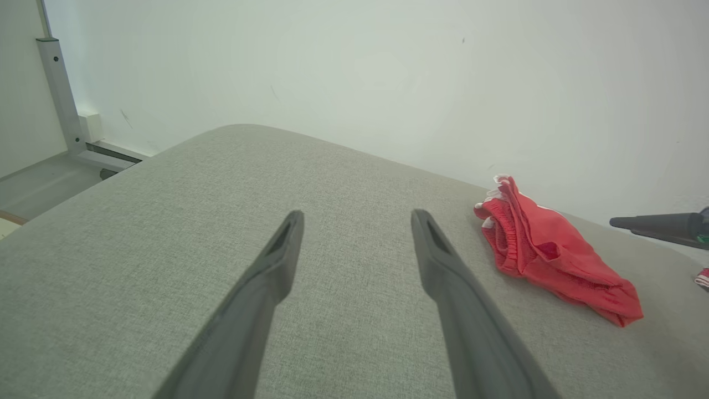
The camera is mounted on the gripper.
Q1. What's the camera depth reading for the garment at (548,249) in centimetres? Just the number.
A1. 28.5

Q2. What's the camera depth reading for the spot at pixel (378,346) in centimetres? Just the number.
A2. 21.5

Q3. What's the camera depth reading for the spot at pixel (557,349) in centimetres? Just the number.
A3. 24.3

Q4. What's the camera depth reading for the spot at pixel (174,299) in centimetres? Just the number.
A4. 21.0

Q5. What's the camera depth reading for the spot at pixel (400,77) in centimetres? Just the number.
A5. 62.3

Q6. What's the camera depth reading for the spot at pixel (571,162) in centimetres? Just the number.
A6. 65.2

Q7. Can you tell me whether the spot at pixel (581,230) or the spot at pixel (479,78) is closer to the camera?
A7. spot at pixel (581,230)

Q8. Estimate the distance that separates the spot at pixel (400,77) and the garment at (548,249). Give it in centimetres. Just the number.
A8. 49.8

